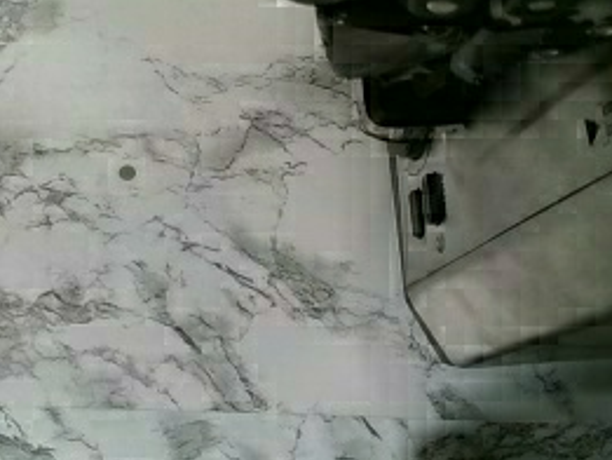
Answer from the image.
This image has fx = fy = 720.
Input: what is distance of the point at [392, 226] to the camera
No need to be exact.
Output: about 281 millimetres
Input: Depth to the point at [233, 449], please. No need to be exact.
Output: about 252 millimetres
Input: Tell me the distance between the camera and the point at [270, 92]. No need to be exact.
Output: about 287 millimetres
Input: Please tell me the depth of the point at [144, 8] as seen from the camera. No need to be exact.
Output: about 288 millimetres
Input: What's the length of the vector from the point at [432, 339] to the point at [270, 92]? No need to be exact.
Output: about 116 millimetres
Input: So how far is the point at [233, 449] from the point at [36, 343]? No need to be exact.
Output: about 78 millimetres
Input: Is the point at [432, 339] farther from the camera than the point at [104, 15], or is it the other way around?
Output: the point at [104, 15]
Input: Depth estimate for the point at [36, 343], please. No need to be exact.
Output: about 250 millimetres
